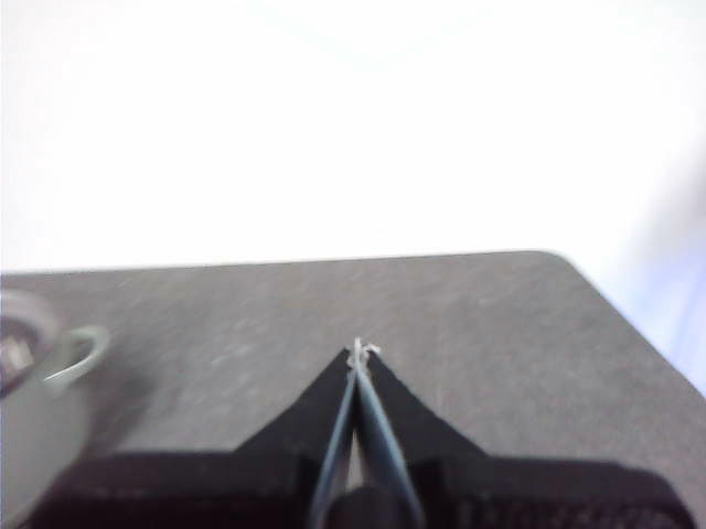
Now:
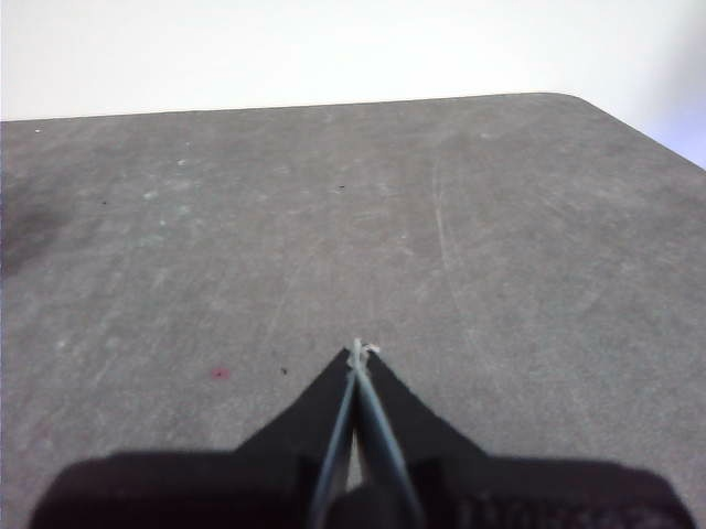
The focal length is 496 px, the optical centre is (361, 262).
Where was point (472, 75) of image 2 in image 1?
[477, 237]
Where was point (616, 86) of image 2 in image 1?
[601, 246]
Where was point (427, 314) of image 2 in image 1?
hidden
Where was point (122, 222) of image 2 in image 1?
[200, 389]
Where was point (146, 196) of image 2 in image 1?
[216, 361]
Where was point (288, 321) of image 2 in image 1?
hidden
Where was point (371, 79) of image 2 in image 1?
[393, 240]
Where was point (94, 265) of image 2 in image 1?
[182, 433]
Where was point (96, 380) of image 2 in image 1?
out of view
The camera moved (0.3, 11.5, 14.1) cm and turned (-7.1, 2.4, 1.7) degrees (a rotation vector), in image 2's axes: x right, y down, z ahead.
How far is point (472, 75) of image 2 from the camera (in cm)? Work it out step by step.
In image 1: (477, 237)
Lens distortion: small
With the camera's turn undone = (477, 237) rotated by (7.1, -2.4, -1.7) degrees = (455, 172)
Parallax in y = 172 − 75 = 97 px
Pixels from centre = 172 − 262 = -90 px
Depth = (focal length × move down − pixels from centre × move ahead) ÷ parallax = (496 × 11.5 − (-90) × 14.1) ÷ 97 = (5704 − (-1269)) ÷ 97 = 6973 ÷ 97 = 71.9 cm
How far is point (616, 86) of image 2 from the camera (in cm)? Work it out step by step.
In image 1: (601, 246)
Lens distortion: small
With the camera's turn undone = (601, 246) rotated by (7.1, -2.4, -1.7) degrees = (577, 178)
Parallax in y = 178 − 86 = 92 px
Pixels from centre = 178 − 262 = -84 px
Depth = (focal length × move down − pixels from centre × move ahead) ÷ parallax = (496 × 11.5 − (-84) × 14.1) ÷ 92 = (5704 − (-1184.4)) ÷ 92 = 6888.4 ÷ 92 = 74.9 cm
